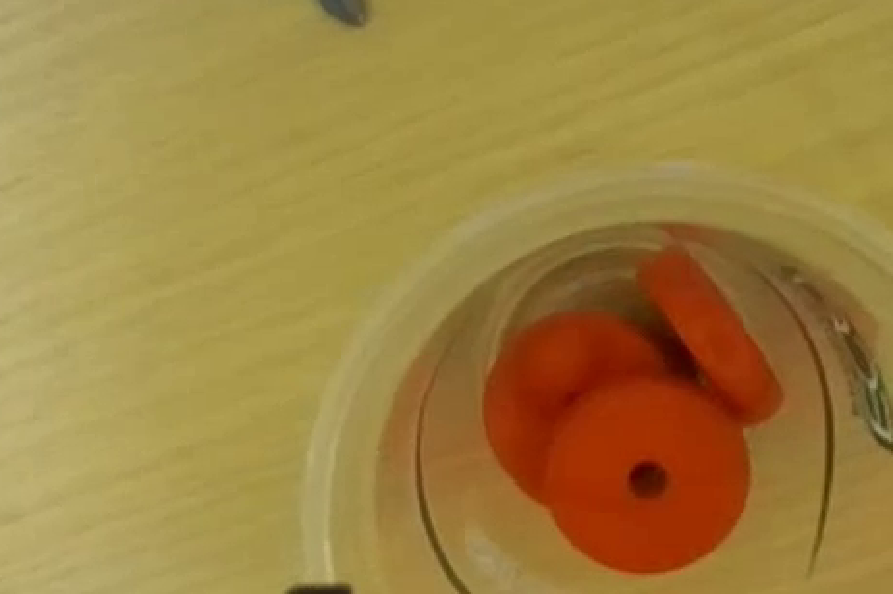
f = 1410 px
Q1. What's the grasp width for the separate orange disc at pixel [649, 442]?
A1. 0.04 m

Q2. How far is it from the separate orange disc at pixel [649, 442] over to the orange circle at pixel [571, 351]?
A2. 0.02 m

